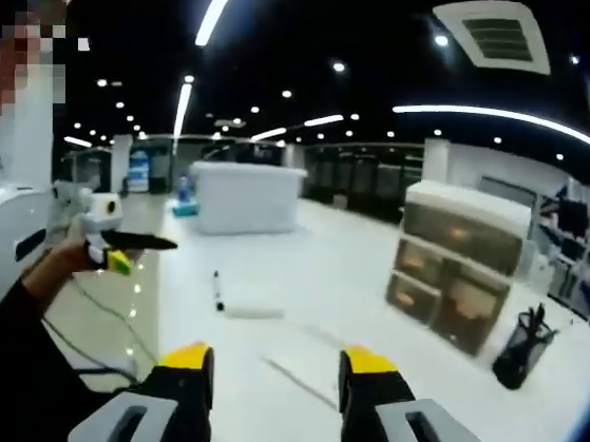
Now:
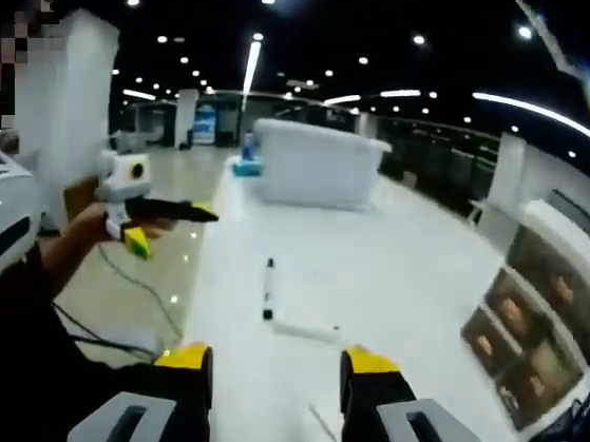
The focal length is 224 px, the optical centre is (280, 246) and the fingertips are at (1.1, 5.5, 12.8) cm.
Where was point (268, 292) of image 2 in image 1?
[218, 292]
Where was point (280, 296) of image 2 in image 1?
[228, 294]
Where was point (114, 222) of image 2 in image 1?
[96, 247]
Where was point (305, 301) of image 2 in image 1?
[249, 294]
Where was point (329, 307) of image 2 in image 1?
[269, 296]
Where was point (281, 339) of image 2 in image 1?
[235, 321]
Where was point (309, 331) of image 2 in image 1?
[257, 313]
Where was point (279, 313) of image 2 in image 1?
[229, 304]
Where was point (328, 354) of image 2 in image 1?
[277, 327]
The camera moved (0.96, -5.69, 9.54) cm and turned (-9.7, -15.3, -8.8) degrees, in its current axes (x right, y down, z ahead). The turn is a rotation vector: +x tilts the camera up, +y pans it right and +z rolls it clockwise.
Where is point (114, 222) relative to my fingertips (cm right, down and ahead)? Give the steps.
In image 1: (96, 247)
Lens distortion: too large to triangulate
Depth by eye ~ 21.9 cm
Right of the camera ~ -20.5 cm
Down from the camera ~ -3.1 cm
From the fingertips = (right, down, depth) - fingertips = (-20.5, -3.1, 21.9) - (1.1, 5.5, 12.8) = (-21.6, -8.6, 9.1) cm
Between the fingers? no
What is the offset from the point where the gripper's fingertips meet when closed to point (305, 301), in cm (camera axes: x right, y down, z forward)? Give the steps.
In image 1: (249, 294)
Lens distortion: small
With the camera's turn undone = (249, 294) rotated by (9.7, 15.3, 8.8) degrees = (305, 255)
Shift in y = 255 - 301 = -46 px
Pixels from centre = 255 - 246 = 9 px
Depth = (focal length * move down - pixels from centre * move ahead) / shift = (224 * (-5.69) - 9 * 9.54) / (-46) = (-1274.56 - 85.86) / (-46) = -1360.42 / (-46) = 29.6 cm
Right of the camera ~ 3.4 cm
Down from the camera ~ 7.4 cm
From the fingertips = (right, down, depth) - fingertips = (3.4, 7.4, 29.6) - (1.1, 5.5, 12.8) = (2.3, 1.9, 16.8) cm
Between the fingers? no
